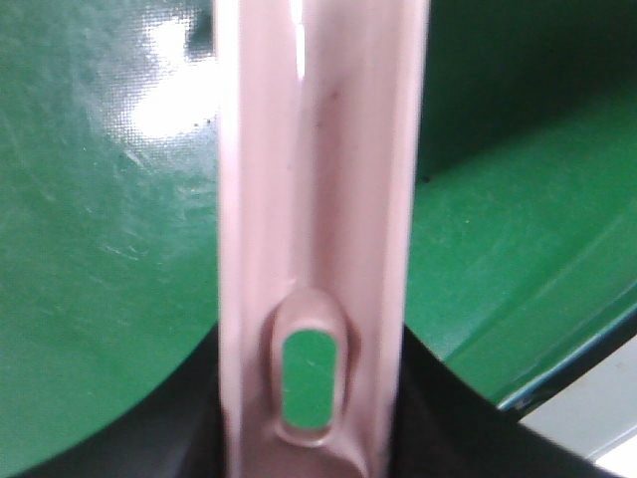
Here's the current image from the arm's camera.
What's the straight distance from the spot at pixel column 318, row 199 over to the spot at column 307, row 186? I need it in meters.

0.004 m

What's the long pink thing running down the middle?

It looks like a smooth handle with a slot through it, but I can't tell what it belongs to.

Answer this for the image: the spot at column 226, row 363 closer to the camera than the spot at pixel column 318, row 199?

yes

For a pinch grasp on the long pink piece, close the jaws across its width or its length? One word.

Width

Am I right that the spot at column 127, row 37 is closer to the camera than the spot at column 183, row 376, or not?

no

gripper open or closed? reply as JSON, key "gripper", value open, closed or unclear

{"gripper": "unclear"}

